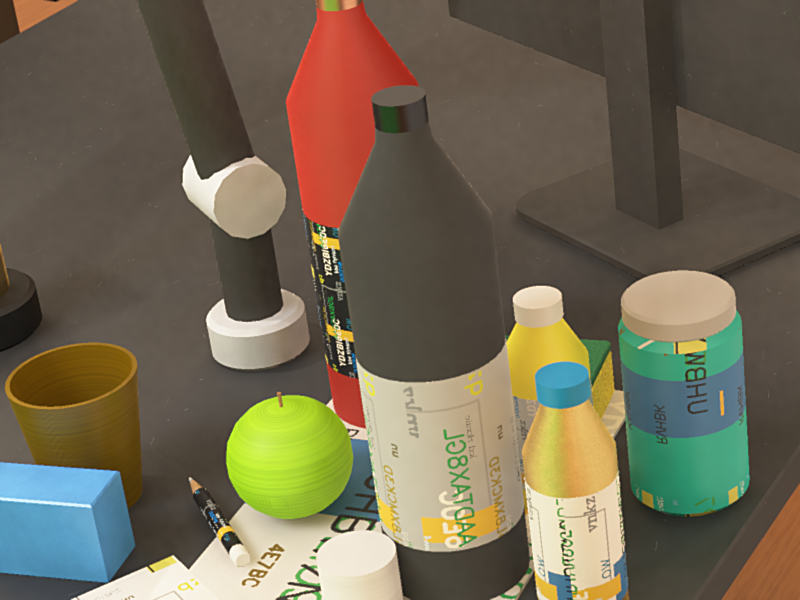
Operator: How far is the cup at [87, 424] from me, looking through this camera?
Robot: It's about 1.32 m away.
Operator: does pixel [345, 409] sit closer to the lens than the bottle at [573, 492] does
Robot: no
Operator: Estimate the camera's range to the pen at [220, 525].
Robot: The pen at [220, 525] sits about 1.32 m away.
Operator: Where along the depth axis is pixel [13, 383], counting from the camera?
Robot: 1.36 m, roughly.
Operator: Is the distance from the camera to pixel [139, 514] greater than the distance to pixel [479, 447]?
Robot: yes
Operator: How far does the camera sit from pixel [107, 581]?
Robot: It's about 1.30 m away.
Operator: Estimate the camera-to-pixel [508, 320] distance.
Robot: It's 1.55 m away.
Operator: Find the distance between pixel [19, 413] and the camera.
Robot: Looks like 1.33 m.
